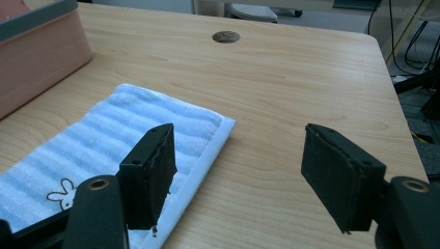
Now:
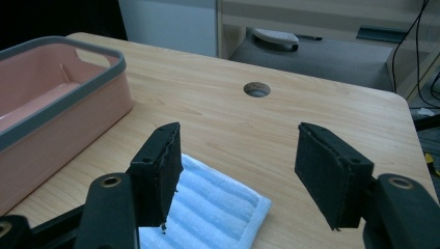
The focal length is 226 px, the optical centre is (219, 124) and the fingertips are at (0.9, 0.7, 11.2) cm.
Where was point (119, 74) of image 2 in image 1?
[70, 11]
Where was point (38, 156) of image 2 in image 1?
out of view
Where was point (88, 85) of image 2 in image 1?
[29, 17]
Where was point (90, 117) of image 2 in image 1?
[39, 59]
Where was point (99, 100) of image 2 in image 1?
[47, 39]
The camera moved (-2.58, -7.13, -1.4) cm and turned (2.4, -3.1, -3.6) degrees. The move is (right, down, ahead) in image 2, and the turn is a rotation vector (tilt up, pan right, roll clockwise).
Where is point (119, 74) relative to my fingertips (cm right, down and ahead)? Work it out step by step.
Match in image 1: (70, 11)
Lens distortion: small
Corrected for the turn = (70, 11) rotated by (-2.4, 3.1, 3.6) degrees = (96, 18)
Parallax in y = 18 − 74 = -56 px
Pixels from centre = 18 − 124 = -106 px
Depth = (focal length × move down − pixels from centre × move ahead) ÷ parallax = (226 × (-7.13) − (-106) × (-1.4)) ÷ (-56) = (-1611.38 − 148.4) ÷ (-56) = -1759.78 ÷ (-56) = 31.4 cm
Right of the camera = (x − centre x) × depth ÷ focal length = (119 − 219) × 31.4 ÷ 226 = -13.9 cm
Down from the camera = (y − centre y) × depth ÷ focal length = (74 − 124) × 31.4 ÷ 226 = -6.9 cm
Offset = (right, down, depth) − fingertips = (-13.9, -6.9, 31.4) − (0.9, 0.7, 11.2) = (-14.8, -7.6, 20.2) cm
Between the fingers? no
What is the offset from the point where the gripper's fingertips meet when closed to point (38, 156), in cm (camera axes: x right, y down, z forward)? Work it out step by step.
Match in image 1: out of view, so can't triangulate
Depth by eye ≈ 25.0 cm
Right of the camera ≈ -20.2 cm
Down from the camera ≈ 3.6 cm
Offset = (right, down, depth) − fingertips = (-20.2, 3.6, 25.0) − (0.9, 0.7, 11.2) = (-21.1, 2.9, 13.8) cm
Between the fingers? no
